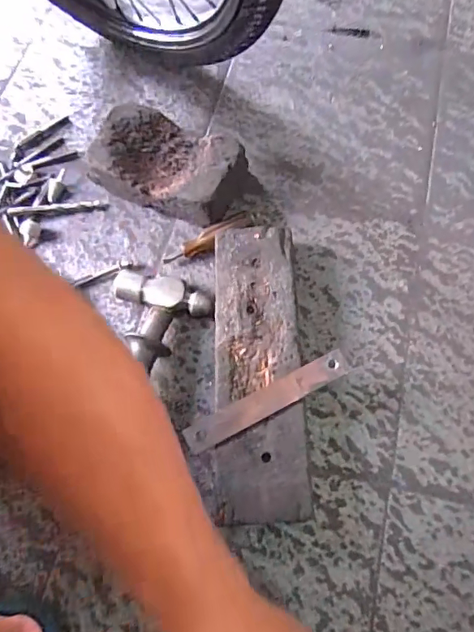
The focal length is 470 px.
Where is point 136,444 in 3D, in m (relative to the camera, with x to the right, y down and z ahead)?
(-0.048, 0.063, 0.242)

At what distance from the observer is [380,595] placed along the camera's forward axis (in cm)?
44.0

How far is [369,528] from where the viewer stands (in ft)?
1.502

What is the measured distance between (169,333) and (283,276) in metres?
0.142

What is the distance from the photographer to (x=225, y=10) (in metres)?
0.498

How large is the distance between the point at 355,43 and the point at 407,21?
9.8 centimetres

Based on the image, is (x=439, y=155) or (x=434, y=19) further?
(x=434, y=19)

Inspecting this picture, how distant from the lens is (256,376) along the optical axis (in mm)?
473

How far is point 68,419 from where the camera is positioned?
0.754 ft

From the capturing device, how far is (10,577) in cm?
47.9

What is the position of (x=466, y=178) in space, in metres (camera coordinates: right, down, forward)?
(0.292, -0.175, 0.558)

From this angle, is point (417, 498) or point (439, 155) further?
point (439, 155)

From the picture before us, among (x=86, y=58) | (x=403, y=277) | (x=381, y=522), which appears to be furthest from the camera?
(x=86, y=58)

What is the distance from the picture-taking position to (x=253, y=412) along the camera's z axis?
460mm

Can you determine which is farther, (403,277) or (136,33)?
(136,33)

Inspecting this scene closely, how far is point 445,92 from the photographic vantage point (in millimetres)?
602

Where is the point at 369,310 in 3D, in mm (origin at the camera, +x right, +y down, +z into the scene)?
(151, -7, 520)

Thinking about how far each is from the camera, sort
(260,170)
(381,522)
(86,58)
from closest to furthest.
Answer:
(381,522)
(260,170)
(86,58)

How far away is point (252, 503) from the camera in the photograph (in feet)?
1.444

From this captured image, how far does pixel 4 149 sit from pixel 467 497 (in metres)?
0.686

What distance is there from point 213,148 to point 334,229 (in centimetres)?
17.4

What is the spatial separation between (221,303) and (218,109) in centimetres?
30.4

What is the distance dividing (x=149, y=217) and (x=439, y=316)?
14.34 inches
